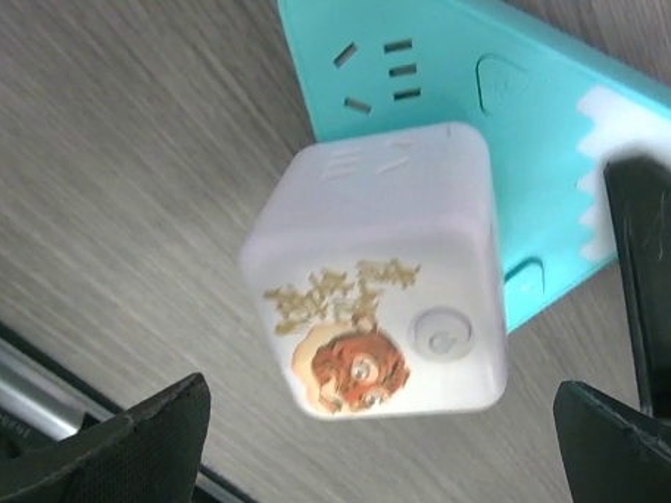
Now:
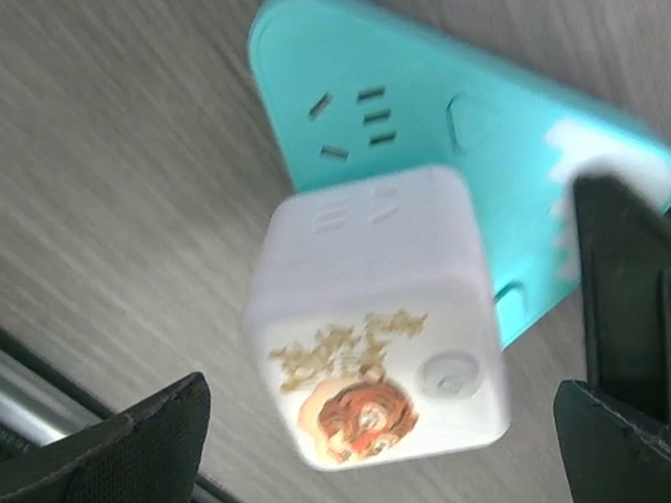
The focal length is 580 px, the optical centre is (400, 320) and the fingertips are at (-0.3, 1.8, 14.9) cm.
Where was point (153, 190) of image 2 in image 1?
[139, 188]
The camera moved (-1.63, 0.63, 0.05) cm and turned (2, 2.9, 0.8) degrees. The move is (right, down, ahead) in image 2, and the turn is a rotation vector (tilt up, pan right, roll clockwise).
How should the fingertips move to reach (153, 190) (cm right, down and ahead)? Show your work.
Same point in image 1: (139, 188)
Lens distortion: small
Without the rotation = (139, 188) rotated by (-2, -2.9, -0.8) degrees = (103, 210)
Shift in x = 103 - 153 = -50 px
Pixels from centre = 103 - 400 = -297 px
Depth = (focal length × move right - pixels from centre × move ahead) / shift = (580 × (-1.63) - (-297) × 0.05) / (-50) = (-945.4 - (-14.85)) / (-50) = -930.55 / (-50) = 18.6 cm
Right of the camera = (x - centre x) × depth / focal length = (153 - 400) × 18.6 / 580 = -7.9 cm
Down from the camera = (y - centre y) × depth / focal length = (190 - 320) × 18.6 / 580 = -4.2 cm
From the fingertips = (right, down, depth) - fingertips = (-7.9, -4.2, 18.6) - (-0.3, 1.8, 14.9) = (-7.6, -6.0, 3.7) cm
Would closing now pinch that exact spot? no
